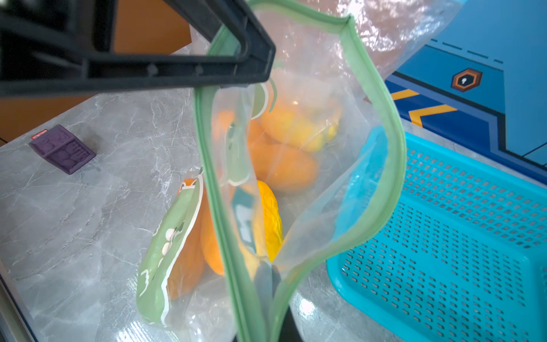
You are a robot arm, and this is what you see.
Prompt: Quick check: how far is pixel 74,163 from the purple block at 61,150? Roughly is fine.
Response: 33 millimeters

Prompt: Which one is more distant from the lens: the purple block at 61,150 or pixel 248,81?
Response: the purple block at 61,150

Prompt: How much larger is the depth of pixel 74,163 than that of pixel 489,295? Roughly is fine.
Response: 79 millimeters

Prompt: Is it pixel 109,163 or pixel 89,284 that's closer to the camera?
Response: pixel 89,284

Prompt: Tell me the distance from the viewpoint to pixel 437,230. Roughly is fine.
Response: 339 millimeters

